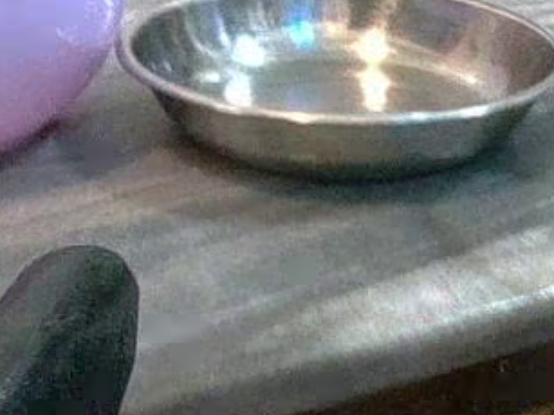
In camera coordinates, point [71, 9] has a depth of 214 mm.
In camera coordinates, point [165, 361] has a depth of 159 mm.
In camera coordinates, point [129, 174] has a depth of 232 mm.
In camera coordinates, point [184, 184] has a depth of 225 mm.
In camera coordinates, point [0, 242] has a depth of 199 mm.
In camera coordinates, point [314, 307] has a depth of 174 mm.
